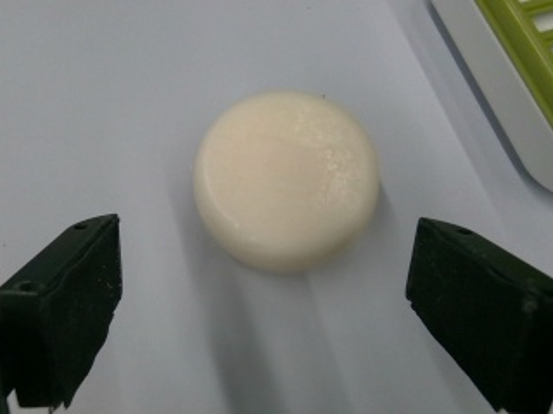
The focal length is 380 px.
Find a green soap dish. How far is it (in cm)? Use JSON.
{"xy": [548, 78], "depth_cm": 13.1}
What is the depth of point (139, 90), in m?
0.178
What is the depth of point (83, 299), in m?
0.075
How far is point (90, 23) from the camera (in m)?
0.191
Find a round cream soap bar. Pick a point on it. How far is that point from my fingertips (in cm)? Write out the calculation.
Where the fingertips would meet: pixel (257, 228), depth ≈ 11.2 cm
Round cream soap bar: pixel (289, 181), depth ≈ 12.1 cm
Ahead = object depth - fingertip depth = 12.1 - 11.2 = 0.9 cm
Right of the fingertips ≈ 1.1 cm
Down from the fingertips ≈ -1.4 cm
Distance = √(ahead² + right² + down²) = √(0.9² + 1.1² + (-1.4)²) = 2.0 cm
